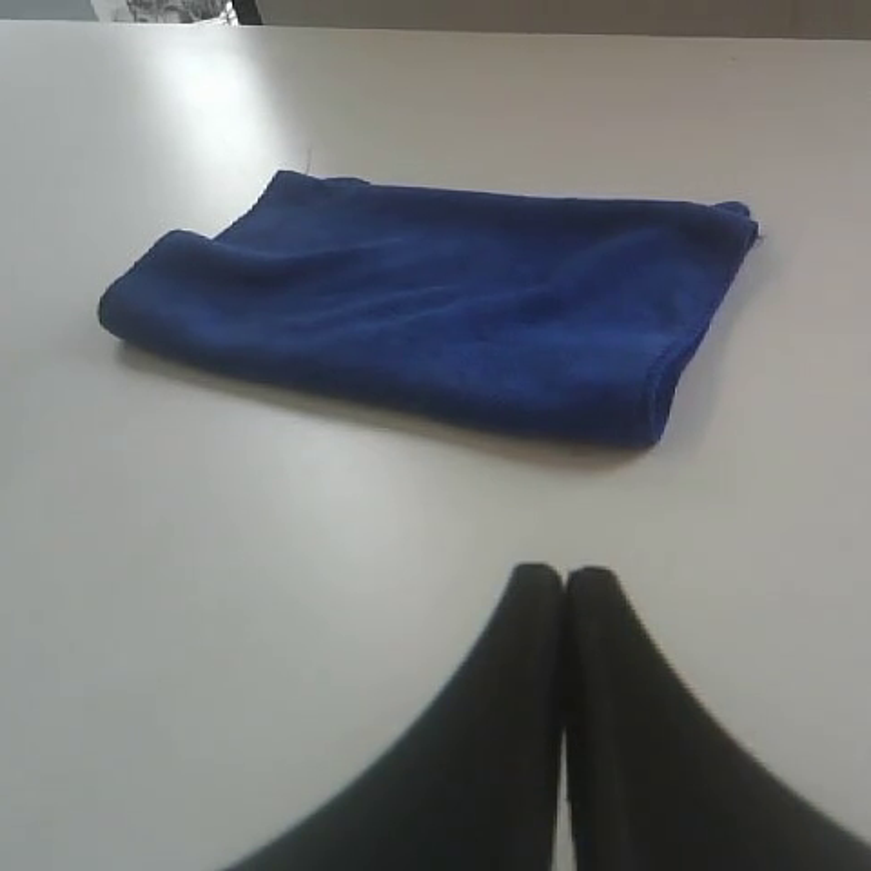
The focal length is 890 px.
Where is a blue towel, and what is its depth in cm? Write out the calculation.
Location: (436, 309)
Edge pixels: (109, 286), (708, 328)
Size in the image = √((708 − 109)² + (328 − 286)²) = 600 px
Real size ≈ 29.7 cm
Depth = focal length × real size ÷ size in the image = 890 × 29.7 ÷ 600 = 44.1 cm
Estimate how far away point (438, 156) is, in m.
0.59
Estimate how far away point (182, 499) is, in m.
0.36
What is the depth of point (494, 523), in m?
0.33
